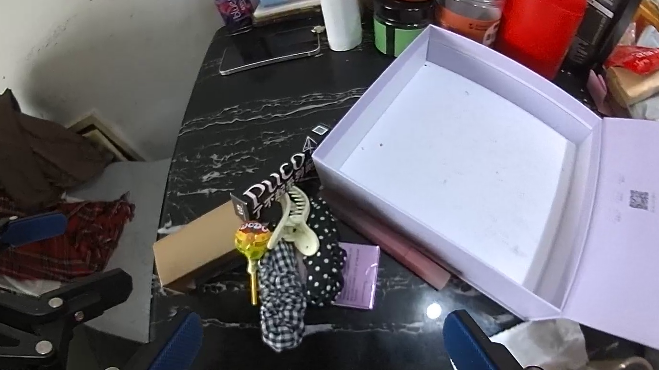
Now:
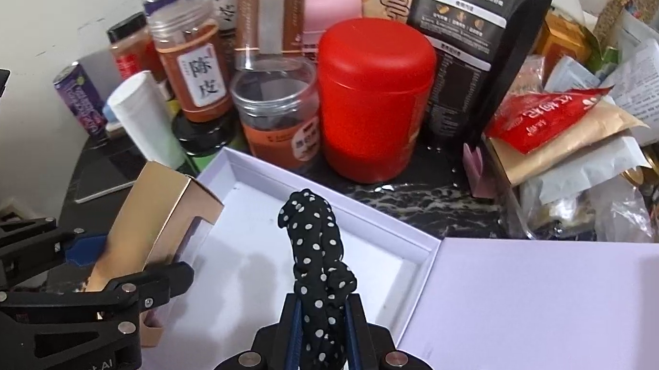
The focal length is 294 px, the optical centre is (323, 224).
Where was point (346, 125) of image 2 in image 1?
[529, 28]
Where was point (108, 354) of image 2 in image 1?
on the gripper
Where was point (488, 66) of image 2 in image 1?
[611, 15]
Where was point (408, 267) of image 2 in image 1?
[570, 146]
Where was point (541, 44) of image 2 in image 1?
[632, 13]
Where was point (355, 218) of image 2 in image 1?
[539, 97]
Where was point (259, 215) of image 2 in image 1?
[453, 87]
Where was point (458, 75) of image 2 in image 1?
[592, 16]
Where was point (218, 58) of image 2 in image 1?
out of view
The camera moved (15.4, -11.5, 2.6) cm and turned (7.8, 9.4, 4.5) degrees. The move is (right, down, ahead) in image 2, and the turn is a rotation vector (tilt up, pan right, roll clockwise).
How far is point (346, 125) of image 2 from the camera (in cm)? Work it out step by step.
Same point in image 1: (529, 28)
Lens distortion: too large to triangulate
Depth by eye ~ 24.8 cm
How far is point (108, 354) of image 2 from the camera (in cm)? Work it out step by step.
Same point in image 1: it moves with the camera, so can't triangulate
Depth by eye ~ 7.0 cm
